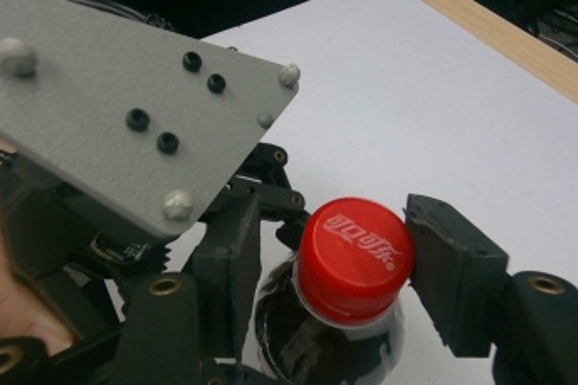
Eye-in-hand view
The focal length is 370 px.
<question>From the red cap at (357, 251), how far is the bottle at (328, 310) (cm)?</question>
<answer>approximately 1.9cm</answer>
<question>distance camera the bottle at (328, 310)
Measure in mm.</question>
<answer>approximately 104mm</answer>
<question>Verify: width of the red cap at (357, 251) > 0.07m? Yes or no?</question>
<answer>no</answer>
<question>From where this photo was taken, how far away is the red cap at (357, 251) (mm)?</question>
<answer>approximately 103mm</answer>
